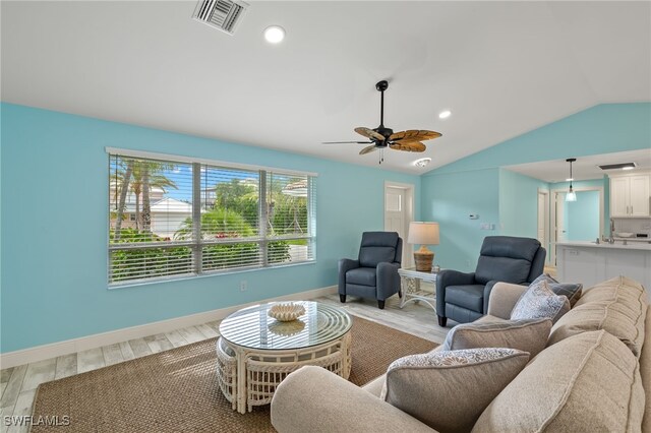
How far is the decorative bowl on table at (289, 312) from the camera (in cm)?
239.3
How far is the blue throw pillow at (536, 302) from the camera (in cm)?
168.1
